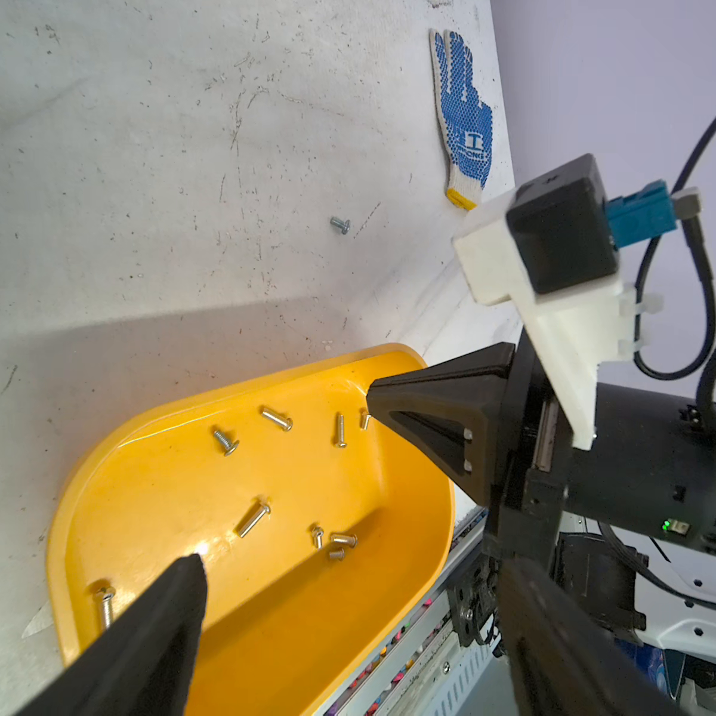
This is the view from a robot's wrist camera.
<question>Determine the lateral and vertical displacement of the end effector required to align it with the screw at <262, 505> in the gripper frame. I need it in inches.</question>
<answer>2.5 inches to the left, 4.6 inches down</answer>
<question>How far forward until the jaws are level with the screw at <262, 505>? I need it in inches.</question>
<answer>5.2 inches</answer>
